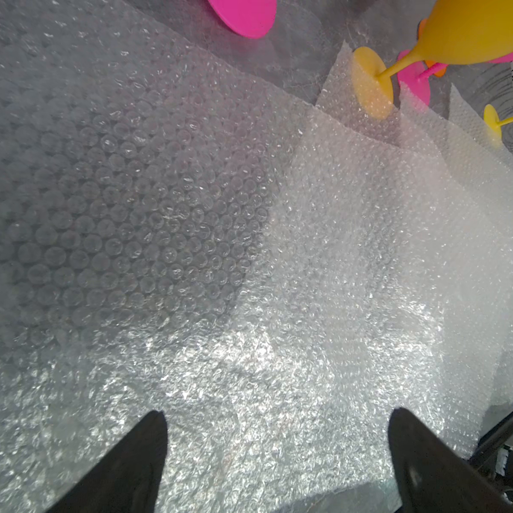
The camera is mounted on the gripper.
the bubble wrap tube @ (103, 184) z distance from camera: 162 millimeters
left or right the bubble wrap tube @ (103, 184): left
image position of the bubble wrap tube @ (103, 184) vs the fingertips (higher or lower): higher
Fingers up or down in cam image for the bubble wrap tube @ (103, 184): up
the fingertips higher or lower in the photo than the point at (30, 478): higher
